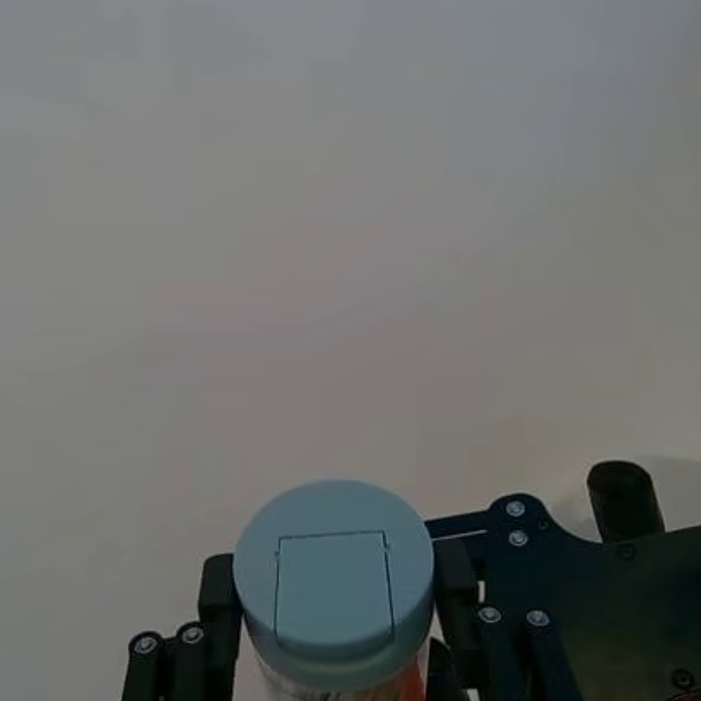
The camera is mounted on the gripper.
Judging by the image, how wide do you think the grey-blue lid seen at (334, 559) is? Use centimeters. Around 4.9 cm
